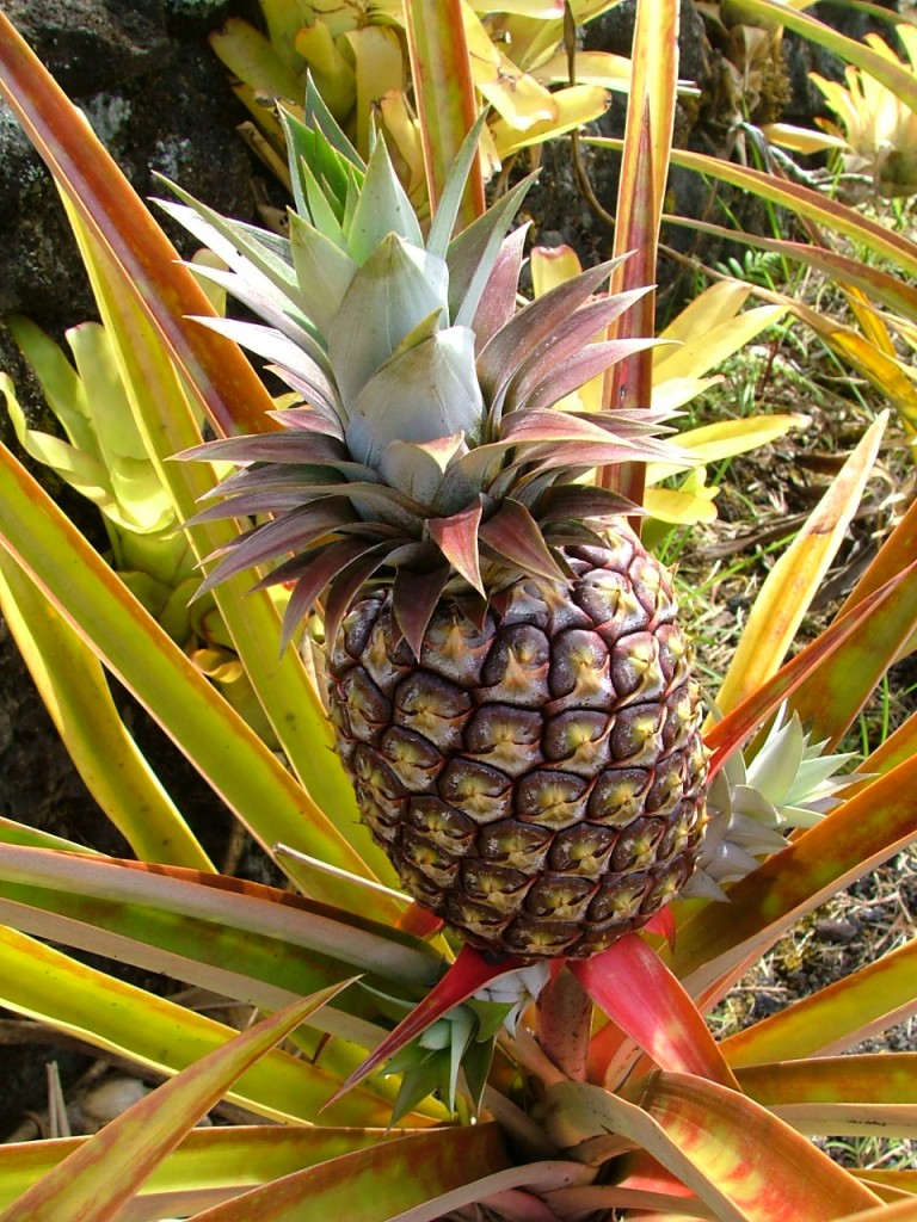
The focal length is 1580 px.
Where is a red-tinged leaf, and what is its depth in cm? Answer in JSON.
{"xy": [799, 576], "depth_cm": 61.4}
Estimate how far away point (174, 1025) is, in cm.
54.6
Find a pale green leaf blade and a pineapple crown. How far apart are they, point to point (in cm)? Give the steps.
Pale green leaf blade: pixel (233, 599), depth ~ 58.5 cm
Pineapple crown: pixel (411, 389), depth ~ 44.1 cm
Gap in the image plane ~ 9.1 cm
Depth gap = 58.5 - 44.1 = 14.4 cm
Total distance = sqrt(gap in the image plane**2 + depth gap**2) = sqrt(9.1**2 + 14.4**2) = 17.0 cm
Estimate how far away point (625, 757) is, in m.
0.462
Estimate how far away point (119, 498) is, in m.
0.693
